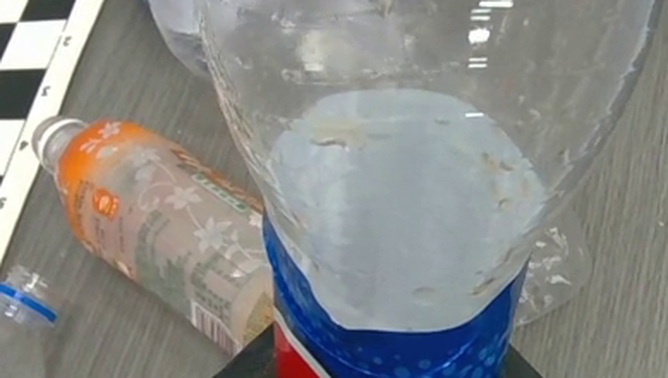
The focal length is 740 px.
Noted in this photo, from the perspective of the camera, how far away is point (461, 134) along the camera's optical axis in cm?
7.4

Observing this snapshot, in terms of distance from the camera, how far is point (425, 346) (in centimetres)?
8.0

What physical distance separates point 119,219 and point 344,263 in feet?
0.84

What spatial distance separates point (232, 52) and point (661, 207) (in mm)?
282

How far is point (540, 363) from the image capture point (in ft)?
0.98

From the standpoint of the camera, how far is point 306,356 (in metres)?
0.09

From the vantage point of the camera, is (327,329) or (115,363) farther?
(115,363)

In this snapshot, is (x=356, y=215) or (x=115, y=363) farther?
(x=115, y=363)

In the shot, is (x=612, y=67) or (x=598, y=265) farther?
(x=598, y=265)

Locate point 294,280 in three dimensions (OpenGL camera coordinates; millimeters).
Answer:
(-4, -11, -86)

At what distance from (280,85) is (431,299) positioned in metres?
0.03

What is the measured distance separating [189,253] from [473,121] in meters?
0.23

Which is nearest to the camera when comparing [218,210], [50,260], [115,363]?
[218,210]

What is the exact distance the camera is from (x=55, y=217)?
40.7cm

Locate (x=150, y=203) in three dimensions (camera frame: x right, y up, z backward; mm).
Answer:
(-75, -7, -315)

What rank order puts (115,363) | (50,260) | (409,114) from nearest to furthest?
(409,114) → (115,363) → (50,260)

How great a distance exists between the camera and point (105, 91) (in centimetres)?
44.2

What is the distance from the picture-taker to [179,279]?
30.0cm

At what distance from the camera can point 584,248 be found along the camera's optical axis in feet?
0.94

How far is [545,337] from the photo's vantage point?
0.993 feet

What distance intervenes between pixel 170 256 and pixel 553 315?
161 millimetres

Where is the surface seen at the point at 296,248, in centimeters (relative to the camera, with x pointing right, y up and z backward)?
(-0.4, -0.7, -8.3)

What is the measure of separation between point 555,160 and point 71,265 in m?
0.35
